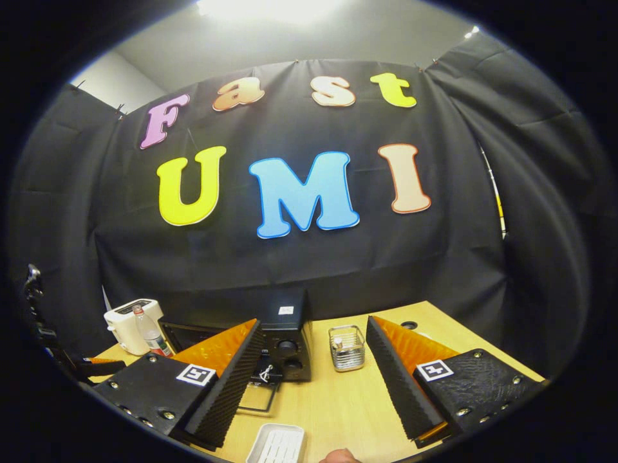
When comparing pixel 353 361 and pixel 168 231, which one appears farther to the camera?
pixel 168 231

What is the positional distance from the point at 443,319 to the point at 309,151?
757 mm

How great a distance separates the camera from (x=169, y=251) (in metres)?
0.66

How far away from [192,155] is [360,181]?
636mm

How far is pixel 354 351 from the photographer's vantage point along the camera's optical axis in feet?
1.30

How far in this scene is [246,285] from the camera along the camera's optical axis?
660 mm

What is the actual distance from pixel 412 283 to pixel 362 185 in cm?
43.1

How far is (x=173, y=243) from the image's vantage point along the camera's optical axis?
66.0 centimetres

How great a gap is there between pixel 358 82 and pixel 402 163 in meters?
0.50

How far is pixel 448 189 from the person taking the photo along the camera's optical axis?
0.66m

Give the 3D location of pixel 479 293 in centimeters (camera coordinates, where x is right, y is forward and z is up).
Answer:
(70.5, 60.5, -28.6)

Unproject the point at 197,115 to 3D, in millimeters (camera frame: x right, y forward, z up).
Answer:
(-482, 671, 576)

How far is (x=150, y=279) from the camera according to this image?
26.11 inches

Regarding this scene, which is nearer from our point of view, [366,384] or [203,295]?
[366,384]

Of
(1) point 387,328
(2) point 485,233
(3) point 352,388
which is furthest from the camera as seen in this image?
(2) point 485,233

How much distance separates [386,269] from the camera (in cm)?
65.9

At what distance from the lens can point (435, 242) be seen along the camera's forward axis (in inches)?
26.04

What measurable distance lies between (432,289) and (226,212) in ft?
2.66

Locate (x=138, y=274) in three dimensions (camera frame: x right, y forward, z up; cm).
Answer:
(-74.0, 65.6, -20.4)

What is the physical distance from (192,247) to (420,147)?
96.2 centimetres

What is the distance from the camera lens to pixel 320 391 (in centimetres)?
30.0

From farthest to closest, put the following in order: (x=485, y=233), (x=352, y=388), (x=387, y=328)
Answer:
(x=485, y=233), (x=352, y=388), (x=387, y=328)

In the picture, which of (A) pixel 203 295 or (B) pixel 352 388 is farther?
(A) pixel 203 295
